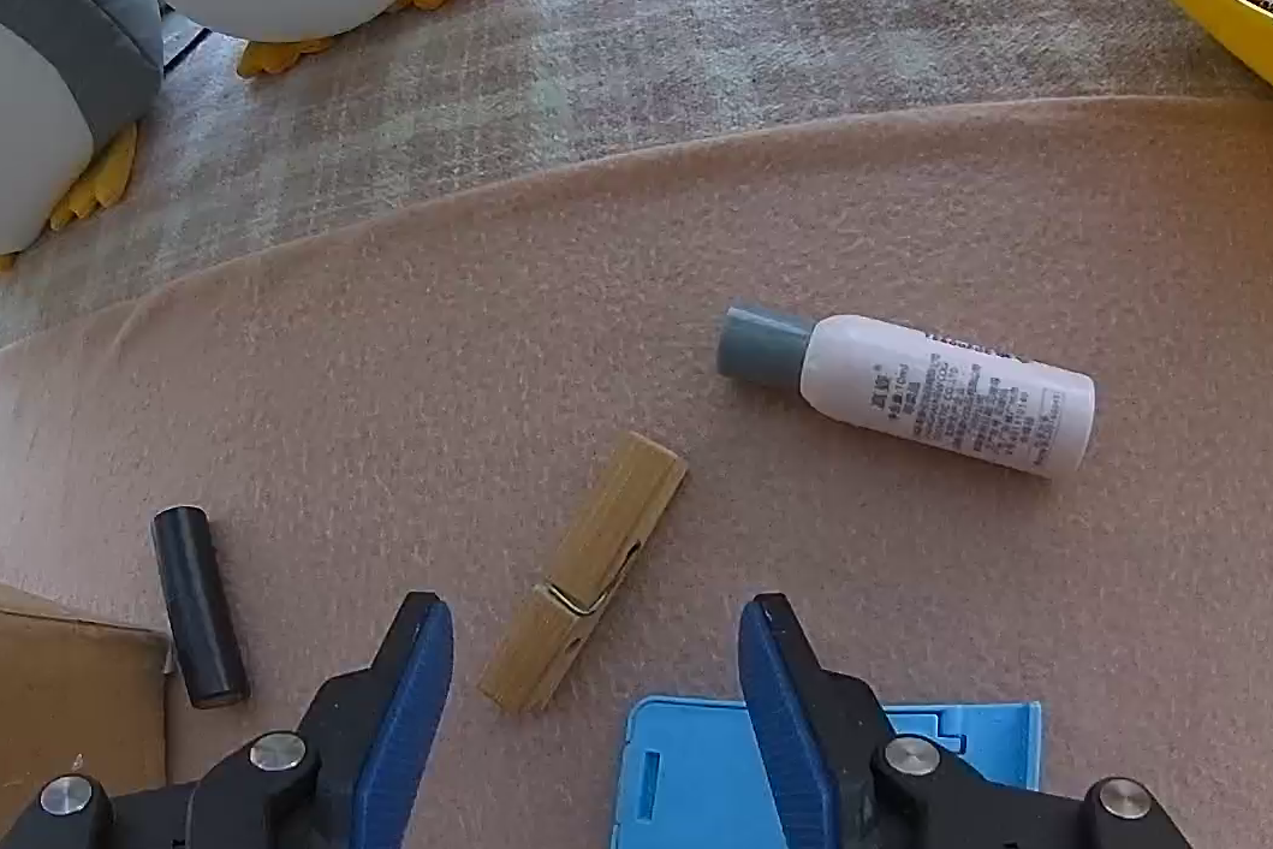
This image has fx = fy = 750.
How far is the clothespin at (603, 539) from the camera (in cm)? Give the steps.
True span ≈ 6.0 cm
Endpoints: (500, 710), (661, 445)
Apparent span = √((661 - 500)² + (710 - 445)²) = 310 px
Distance = focal length × true span / apparent span = 750 × 6.0 / 310 = 14.5 cm
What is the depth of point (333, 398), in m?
0.182
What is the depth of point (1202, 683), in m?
0.103
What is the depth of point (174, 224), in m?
0.231
